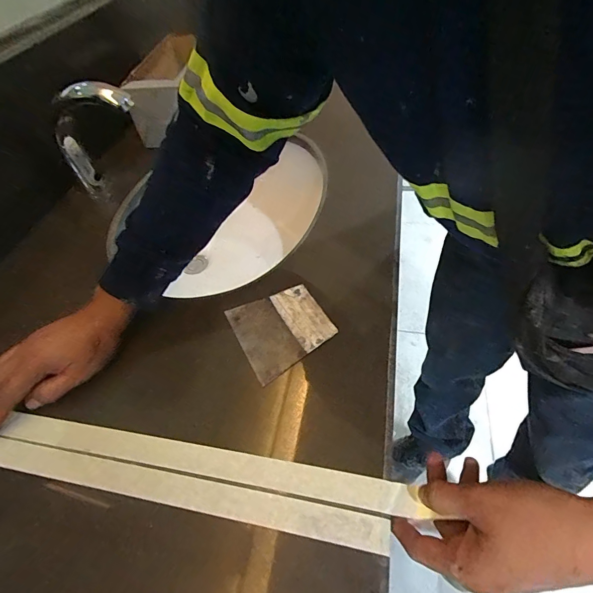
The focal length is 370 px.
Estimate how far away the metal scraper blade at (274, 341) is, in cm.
42.0
